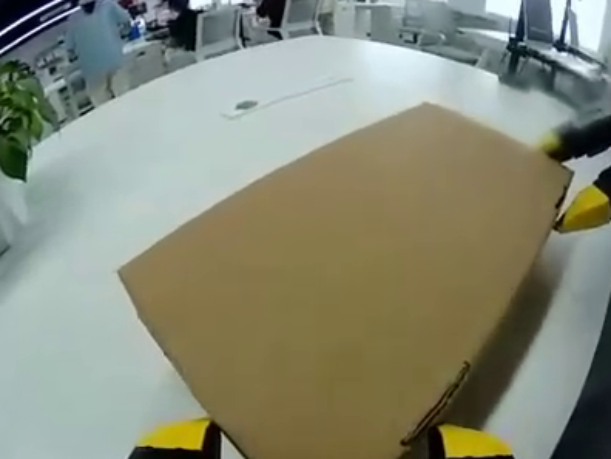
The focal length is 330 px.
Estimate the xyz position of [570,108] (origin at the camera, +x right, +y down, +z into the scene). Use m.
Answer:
(0.678, -0.353, 0.605)

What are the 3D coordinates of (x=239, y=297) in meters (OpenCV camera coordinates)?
(-0.027, 0.027, 0.130)

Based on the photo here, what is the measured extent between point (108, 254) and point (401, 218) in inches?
11.75

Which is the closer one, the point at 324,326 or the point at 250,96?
the point at 324,326

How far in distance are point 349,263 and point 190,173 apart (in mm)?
320

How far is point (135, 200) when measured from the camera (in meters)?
0.372

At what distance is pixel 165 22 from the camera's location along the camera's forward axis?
87.00 inches

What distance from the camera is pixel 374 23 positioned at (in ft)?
12.921

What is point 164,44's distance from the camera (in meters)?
2.361

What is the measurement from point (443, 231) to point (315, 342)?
0.288ft

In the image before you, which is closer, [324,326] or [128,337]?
[324,326]

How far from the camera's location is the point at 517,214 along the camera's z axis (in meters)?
0.169

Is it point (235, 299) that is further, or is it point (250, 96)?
point (250, 96)

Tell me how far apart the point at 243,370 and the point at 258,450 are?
3.0 centimetres

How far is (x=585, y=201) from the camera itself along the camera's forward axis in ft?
0.542

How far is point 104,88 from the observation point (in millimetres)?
2120

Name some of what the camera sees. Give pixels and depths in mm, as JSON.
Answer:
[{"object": "white table", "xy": [50, 336], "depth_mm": 232}]

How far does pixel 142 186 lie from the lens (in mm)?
395
